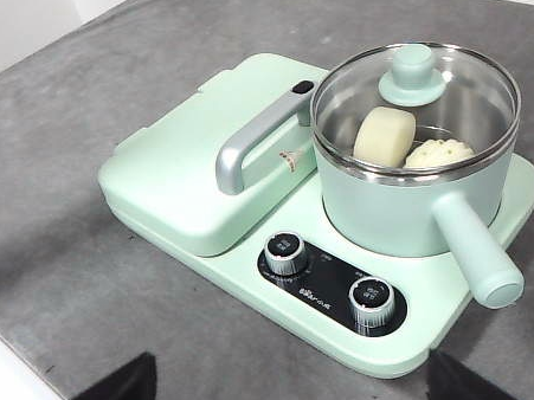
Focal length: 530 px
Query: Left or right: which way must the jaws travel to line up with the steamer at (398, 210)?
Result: right
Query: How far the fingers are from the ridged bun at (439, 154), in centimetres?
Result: 31.6 cm
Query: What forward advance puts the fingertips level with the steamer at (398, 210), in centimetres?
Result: 26.5 cm
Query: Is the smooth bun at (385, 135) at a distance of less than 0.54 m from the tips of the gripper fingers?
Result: yes
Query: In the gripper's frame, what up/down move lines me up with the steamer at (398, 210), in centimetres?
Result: 4.7 cm down
